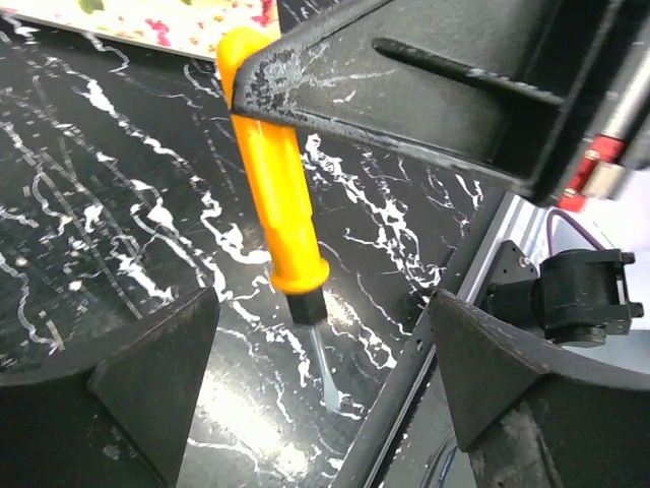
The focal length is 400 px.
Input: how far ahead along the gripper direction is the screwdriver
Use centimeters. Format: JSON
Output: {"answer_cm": 0.6}
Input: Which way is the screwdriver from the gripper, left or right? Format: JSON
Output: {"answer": "left"}
